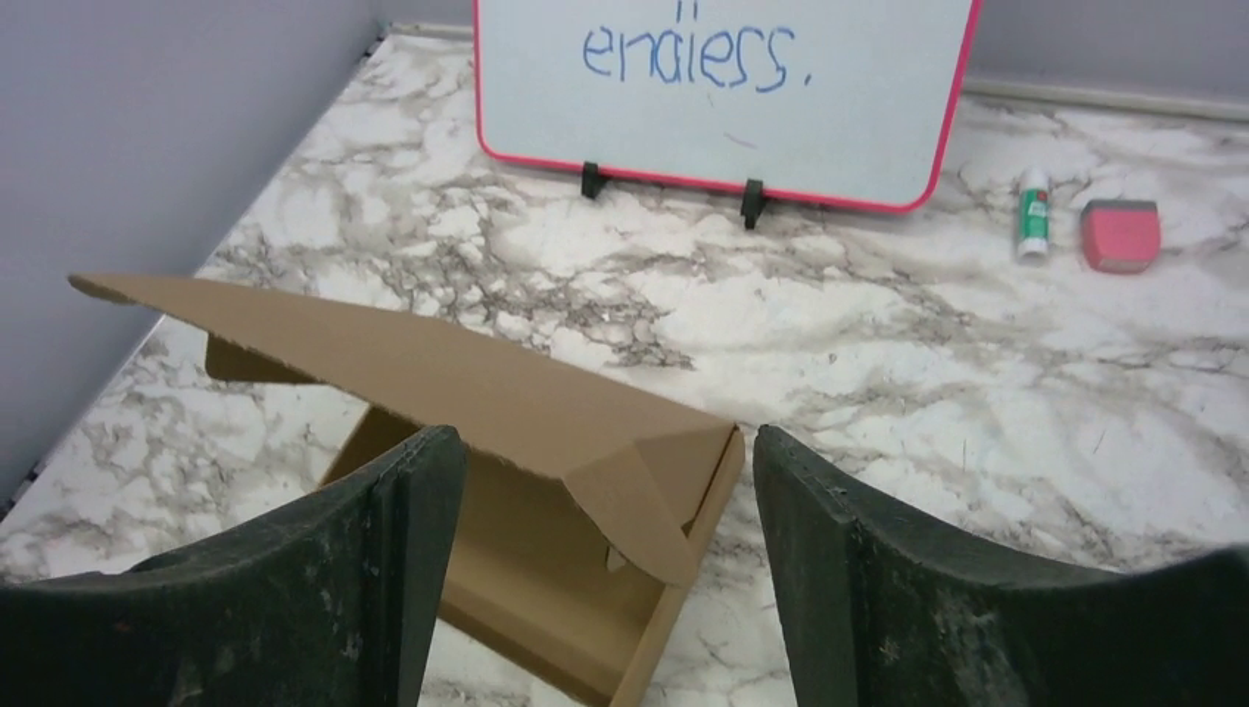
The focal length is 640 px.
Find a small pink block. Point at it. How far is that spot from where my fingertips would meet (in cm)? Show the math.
Where the fingertips would meet: pixel (605, 438), depth: about 14.9 cm
Small pink block: pixel (1121, 227), depth: about 45.5 cm
Forward = object depth - fingertip depth = 45.5 - 14.9 = 30.6 cm
Right of the fingertips: about 36.1 cm
Down from the fingertips: about -11.2 cm
Total distance = sqrt(forward^2 + right^2 + down^2) = sqrt(30.6^2 + 36.1^2 + (-11.2)^2) = 48.6 cm
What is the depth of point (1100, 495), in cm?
39.8
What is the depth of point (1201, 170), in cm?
48.5
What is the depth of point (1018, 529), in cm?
39.9
